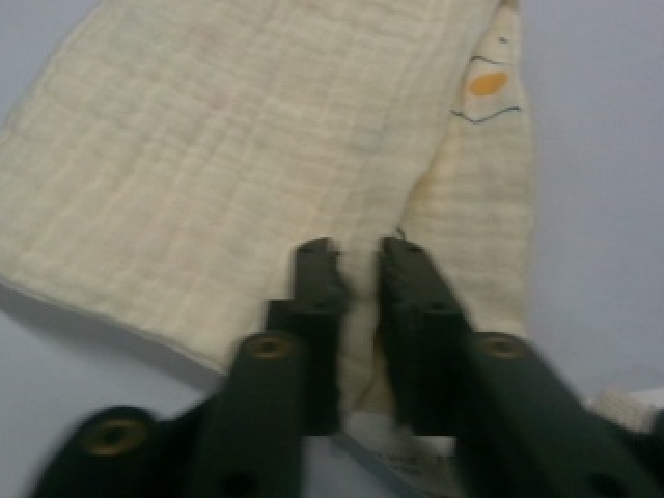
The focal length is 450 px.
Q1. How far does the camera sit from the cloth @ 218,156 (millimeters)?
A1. About 151 millimeters from the camera.

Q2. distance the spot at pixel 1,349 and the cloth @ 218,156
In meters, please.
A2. Straight line: 0.089 meters.

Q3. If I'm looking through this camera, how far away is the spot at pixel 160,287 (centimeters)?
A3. Its depth is about 11.7 centimeters.

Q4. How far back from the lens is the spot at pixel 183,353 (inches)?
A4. Roughly 4.1 inches.

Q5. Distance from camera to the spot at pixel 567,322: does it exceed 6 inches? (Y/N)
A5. N

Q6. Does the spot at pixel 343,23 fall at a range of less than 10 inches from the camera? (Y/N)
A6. Y

